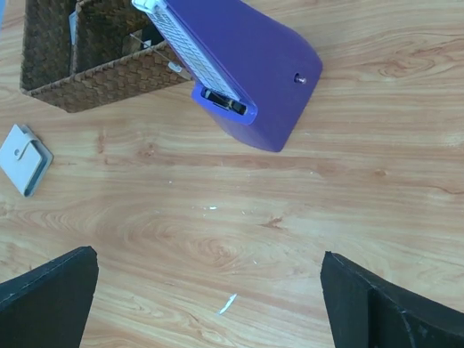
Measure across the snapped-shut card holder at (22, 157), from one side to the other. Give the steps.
True size ≈ 7.6 cm
Edges: (7, 175), (40, 142)
Size in pixels = sqrt((40 - 7)^2 + (175 - 142)^2) = 47 px
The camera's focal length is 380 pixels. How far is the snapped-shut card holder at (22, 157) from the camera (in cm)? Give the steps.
Depth = focal length * true size / size in pixels = 380 * 7.6 / 47 = 61.4 cm
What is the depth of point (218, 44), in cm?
28.1
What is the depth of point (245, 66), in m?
0.31
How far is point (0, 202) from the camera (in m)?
0.63
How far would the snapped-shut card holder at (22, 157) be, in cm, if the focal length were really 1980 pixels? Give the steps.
Depth = focal length * true size / size in pixels = 1980 * 7.6 / 47 = 320.2 cm
